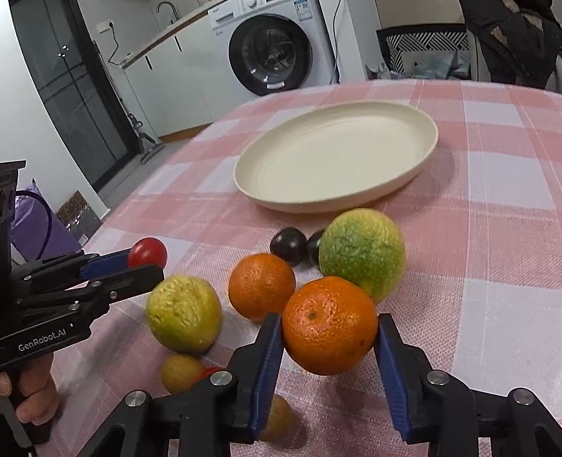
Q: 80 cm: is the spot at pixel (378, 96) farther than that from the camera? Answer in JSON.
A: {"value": false}
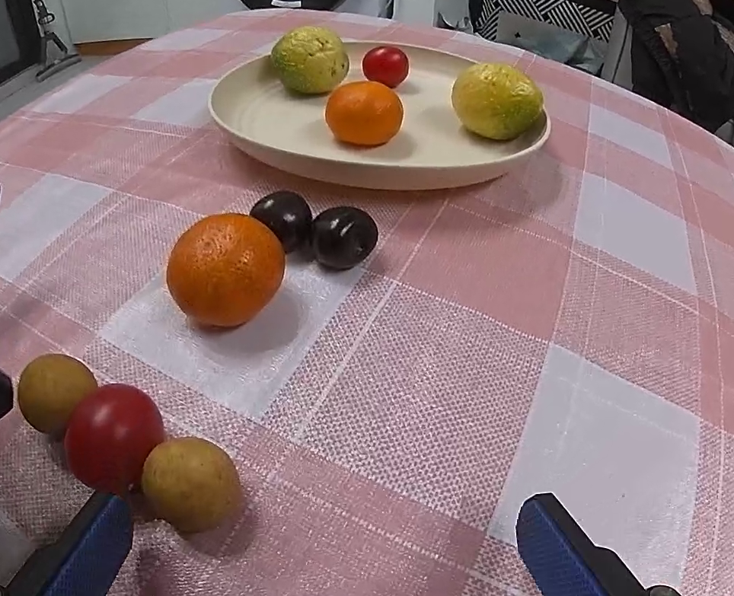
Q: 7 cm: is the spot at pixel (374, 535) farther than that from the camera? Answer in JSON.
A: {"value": true}
